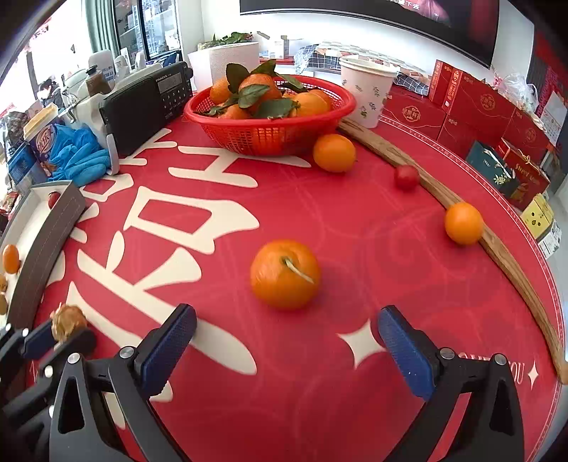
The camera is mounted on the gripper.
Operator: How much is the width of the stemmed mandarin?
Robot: 1.3 in
